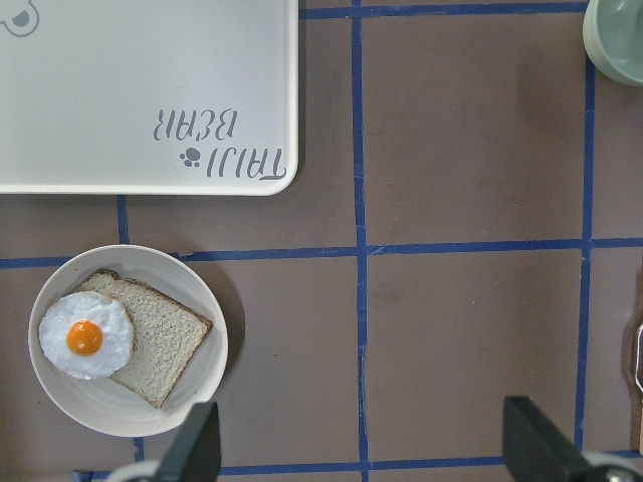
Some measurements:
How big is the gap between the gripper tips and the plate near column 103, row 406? Estimated at 423 mm.
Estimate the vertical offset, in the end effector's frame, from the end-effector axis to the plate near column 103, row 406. Move the gripper 151 mm down.
